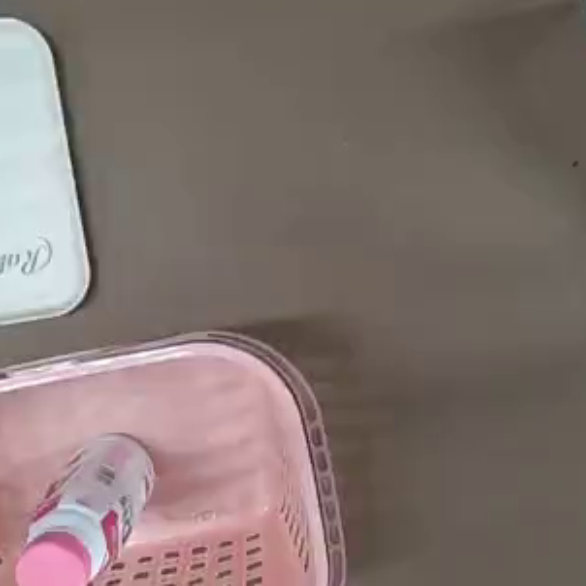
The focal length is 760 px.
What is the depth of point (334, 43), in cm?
55.7
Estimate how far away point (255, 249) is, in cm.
58.2
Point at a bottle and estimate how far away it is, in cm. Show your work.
Pixel: (84, 522)
Edge pixels: (45, 498), (123, 544)
Size in the image = √((123 - 45)² + (544 - 498)²) = 91 px
True size ≈ 5.6 cm
Distance = focal length · true size / size in the image = 760 · 5.6 / 91 = 46.8 cm
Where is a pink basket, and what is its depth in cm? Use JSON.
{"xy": [299, 507], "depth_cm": 47.0}
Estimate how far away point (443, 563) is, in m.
0.620
